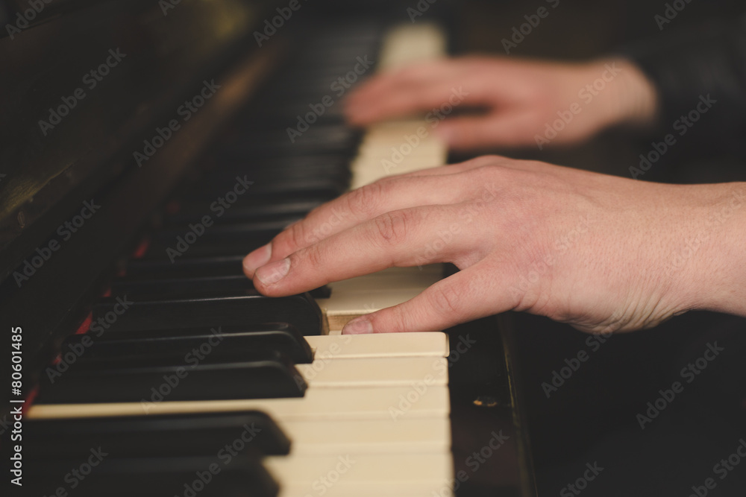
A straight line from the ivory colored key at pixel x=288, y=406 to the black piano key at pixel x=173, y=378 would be 41 millimeters long.
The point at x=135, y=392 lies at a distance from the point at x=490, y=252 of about 141 millimeters.
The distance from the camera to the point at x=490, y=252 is 289 millimeters.
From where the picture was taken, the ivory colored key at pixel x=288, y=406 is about 253 millimeters away.
